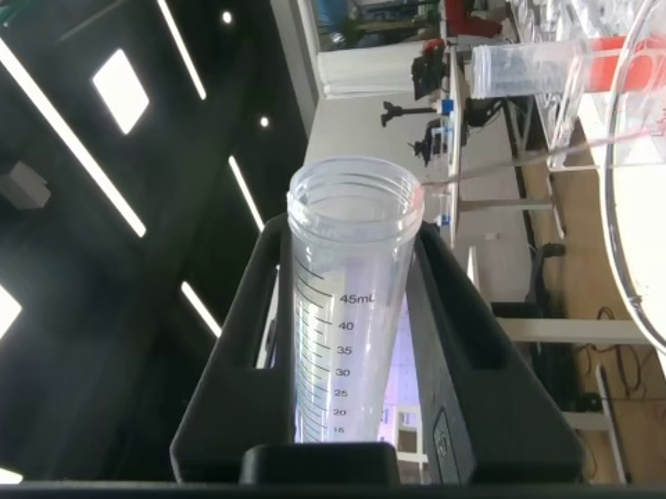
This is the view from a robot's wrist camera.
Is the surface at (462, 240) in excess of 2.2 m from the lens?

Yep

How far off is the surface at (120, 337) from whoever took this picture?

Its depth is about 4.58 m.

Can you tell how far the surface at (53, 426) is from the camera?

3.91 m or so.

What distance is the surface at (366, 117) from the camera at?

I'd say 5.49 m.

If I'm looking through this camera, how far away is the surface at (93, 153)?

4.35 m, roughly.

